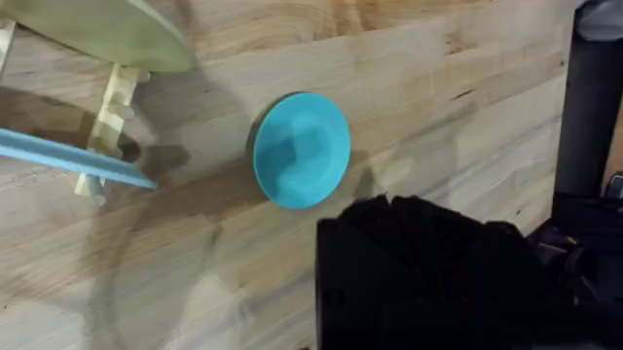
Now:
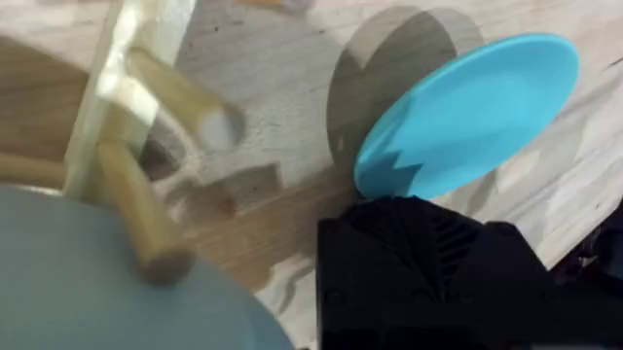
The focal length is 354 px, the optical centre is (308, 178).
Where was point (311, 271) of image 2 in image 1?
[229, 230]
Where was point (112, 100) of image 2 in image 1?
[104, 122]
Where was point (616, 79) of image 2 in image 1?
[470, 106]
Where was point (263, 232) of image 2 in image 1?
[190, 199]
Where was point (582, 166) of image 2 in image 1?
[473, 173]
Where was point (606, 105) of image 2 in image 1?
[472, 125]
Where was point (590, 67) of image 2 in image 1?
[433, 99]
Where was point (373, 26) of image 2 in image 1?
[237, 86]
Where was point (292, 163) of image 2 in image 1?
[202, 158]
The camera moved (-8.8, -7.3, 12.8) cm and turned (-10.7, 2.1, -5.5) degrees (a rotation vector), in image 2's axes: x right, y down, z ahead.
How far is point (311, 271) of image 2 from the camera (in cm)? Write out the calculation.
Same point in image 1: (229, 230)
Lens distortion: small
With the camera's turn undone = (229, 230) rotated by (10.7, -2.1, 5.5) degrees = (214, 155)
Disparity in y = 155 - 271 = -116 px
Pixels from centre = 155 - 178 = -23 px
Depth = (focal length · move down - pixels from centre · move ahead) / disparity = (354 · (-7.3) - (-23) · 12.8) / (-116) = (-2584.2 - (-294.4)) / (-116) = -2289.8 / (-116) = 19.7 cm
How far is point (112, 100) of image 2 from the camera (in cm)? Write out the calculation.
Same point in image 1: (104, 122)
Lens distortion: small
With the camera's turn undone = (104, 122) rotated by (10.7, -2.1, 5.5) degrees = (85, 27)
Disparity in y = 27 - 100 = -73 px
Pixels from centre = 27 - 178 = -151 px
Depth = (focal length · move down - pixels from centre · move ahead) / disparity = (354 · (-7.3) - (-151) · 12.8) / (-73) = (-2584.2 - (-1932.8)) / (-73) = -651.4 / (-73) = 8.9 cm
